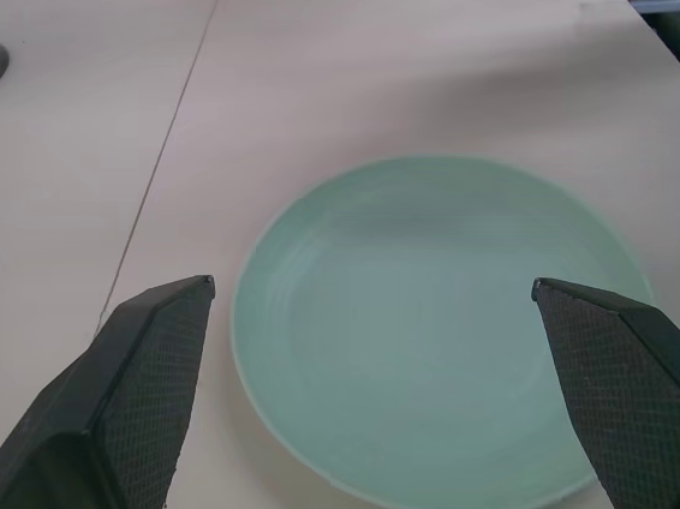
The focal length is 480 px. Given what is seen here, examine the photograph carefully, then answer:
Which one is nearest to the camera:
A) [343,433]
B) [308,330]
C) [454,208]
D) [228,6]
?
[343,433]

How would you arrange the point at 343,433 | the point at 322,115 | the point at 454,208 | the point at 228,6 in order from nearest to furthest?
the point at 343,433, the point at 454,208, the point at 322,115, the point at 228,6

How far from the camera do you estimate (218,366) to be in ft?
0.760

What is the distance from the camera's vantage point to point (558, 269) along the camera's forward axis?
0.247m

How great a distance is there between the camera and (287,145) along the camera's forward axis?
34.0 cm

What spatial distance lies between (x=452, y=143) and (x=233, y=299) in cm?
18.4

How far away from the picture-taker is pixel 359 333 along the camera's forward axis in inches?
9.27

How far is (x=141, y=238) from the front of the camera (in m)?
0.299

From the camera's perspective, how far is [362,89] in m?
0.375

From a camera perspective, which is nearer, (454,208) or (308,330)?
(308,330)

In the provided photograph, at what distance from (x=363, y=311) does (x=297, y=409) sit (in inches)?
2.40

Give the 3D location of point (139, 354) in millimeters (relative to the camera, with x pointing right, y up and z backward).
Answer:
(-29, -14, -67)

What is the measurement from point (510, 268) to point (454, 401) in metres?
0.080

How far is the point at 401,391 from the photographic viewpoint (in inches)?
8.48

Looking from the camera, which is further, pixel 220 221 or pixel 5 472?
pixel 220 221

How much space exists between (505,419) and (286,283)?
0.407ft

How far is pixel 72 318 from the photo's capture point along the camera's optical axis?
265 millimetres

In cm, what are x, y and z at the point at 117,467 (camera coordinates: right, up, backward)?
(-2.9, -2.8, -6.0)

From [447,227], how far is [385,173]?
5.2 centimetres

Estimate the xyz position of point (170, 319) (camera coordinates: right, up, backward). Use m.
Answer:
(-0.028, -0.011, -0.078)

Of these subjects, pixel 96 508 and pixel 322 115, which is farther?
pixel 322 115

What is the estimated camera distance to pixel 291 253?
10.37 inches
